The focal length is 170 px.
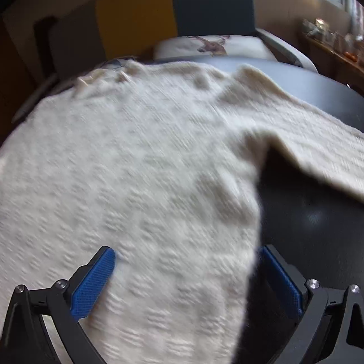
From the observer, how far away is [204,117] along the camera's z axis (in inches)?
6.97

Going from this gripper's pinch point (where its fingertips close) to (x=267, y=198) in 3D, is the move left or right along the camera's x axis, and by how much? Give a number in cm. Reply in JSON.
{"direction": "right", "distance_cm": 6.6}

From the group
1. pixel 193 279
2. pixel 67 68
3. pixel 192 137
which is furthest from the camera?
pixel 67 68

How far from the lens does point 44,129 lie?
22.2 centimetres

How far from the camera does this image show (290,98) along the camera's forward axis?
7.26 inches

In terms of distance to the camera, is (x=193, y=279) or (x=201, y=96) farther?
(x=201, y=96)

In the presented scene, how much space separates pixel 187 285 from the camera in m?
0.095

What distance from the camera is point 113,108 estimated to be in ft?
0.696

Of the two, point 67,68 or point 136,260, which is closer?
point 136,260

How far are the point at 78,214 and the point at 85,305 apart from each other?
0.087m

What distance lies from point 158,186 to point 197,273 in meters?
0.072

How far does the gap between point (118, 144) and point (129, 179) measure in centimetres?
5.0

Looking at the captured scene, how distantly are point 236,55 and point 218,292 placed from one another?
73.1 cm

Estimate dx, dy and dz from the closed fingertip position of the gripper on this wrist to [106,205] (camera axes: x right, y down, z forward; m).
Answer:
(-0.066, -0.027, 0.004)

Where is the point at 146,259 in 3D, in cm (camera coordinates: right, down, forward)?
(-2.5, 5.2, 10.7)

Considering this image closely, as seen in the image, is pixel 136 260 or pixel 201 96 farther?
pixel 201 96

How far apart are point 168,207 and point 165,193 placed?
1.2 centimetres

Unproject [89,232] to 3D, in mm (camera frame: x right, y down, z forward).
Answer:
(-75, 39, 120)

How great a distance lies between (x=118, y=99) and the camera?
224 millimetres

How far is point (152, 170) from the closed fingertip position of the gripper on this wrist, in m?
0.065

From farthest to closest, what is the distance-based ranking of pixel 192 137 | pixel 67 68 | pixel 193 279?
pixel 67 68, pixel 192 137, pixel 193 279

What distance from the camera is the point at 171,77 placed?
0.239 meters

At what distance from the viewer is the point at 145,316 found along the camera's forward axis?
8.5 centimetres

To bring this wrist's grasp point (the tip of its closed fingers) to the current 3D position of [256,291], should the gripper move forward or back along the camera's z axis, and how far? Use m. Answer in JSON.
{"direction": "back", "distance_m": 0.035}

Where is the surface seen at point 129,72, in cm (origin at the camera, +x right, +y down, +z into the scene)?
(-10.0, -21.1, 27.0)

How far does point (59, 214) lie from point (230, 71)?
34.9cm

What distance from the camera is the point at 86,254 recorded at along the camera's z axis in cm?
11.0
